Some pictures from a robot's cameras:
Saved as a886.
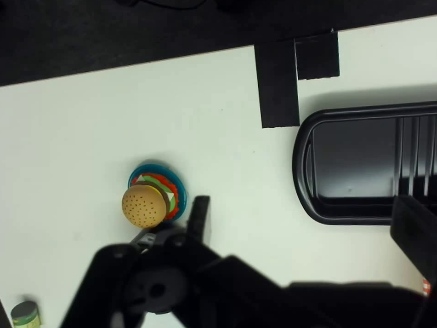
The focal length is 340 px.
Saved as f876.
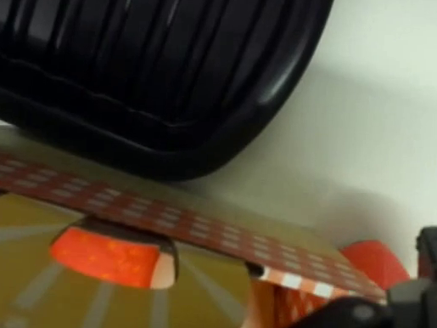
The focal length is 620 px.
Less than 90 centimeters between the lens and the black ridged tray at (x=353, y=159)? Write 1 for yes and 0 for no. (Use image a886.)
1
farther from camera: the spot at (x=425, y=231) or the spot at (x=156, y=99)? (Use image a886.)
spot at (x=156, y=99)
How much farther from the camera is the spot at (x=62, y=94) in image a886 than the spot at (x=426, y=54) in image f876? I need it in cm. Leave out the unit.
27.8
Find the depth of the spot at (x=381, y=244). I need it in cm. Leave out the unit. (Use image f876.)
27.0
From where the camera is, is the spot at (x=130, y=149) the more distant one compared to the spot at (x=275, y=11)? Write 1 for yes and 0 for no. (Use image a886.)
0
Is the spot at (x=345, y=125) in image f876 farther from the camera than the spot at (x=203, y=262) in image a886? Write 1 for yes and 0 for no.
1
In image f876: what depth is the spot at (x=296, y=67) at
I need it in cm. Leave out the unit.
23.7
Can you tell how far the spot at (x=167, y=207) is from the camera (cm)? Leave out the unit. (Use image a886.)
48.6
